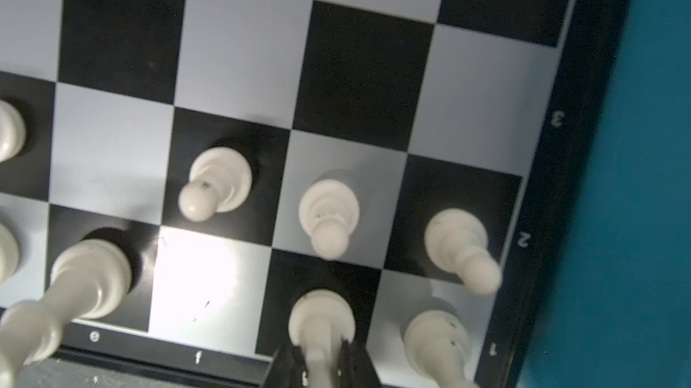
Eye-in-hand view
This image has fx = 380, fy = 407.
[request] Suppose the image is mirrored across its vertical midline. Is the white chessmen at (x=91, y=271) then right or left of centre?
[reply] Right.
[request] Which half, top or bottom, does the white chessmen occupy after the frame is given a three-quarter turn clockwise?
[reply] Bottom.
